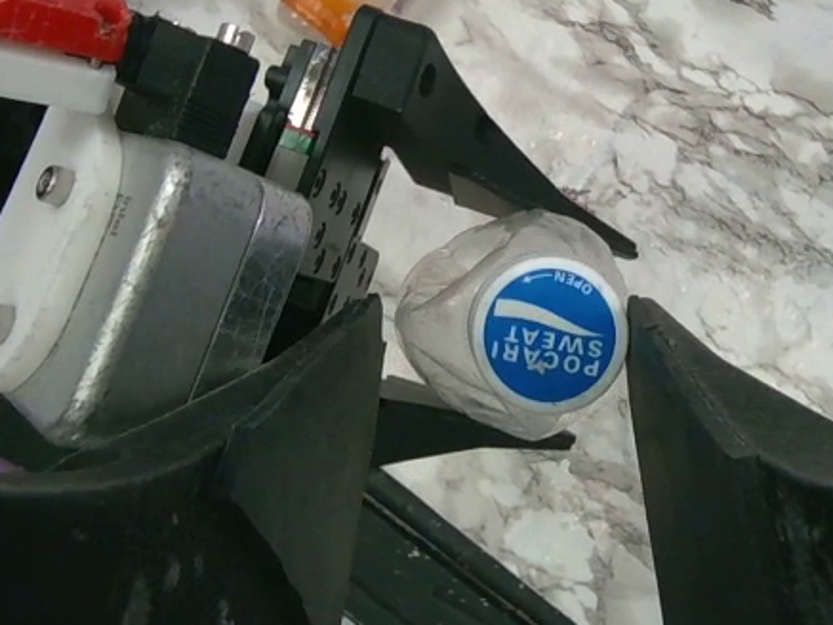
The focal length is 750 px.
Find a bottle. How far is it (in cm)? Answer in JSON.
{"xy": [509, 311], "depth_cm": 13.9}
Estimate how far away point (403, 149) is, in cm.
19.7
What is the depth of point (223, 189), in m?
0.102
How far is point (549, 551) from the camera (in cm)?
46.2
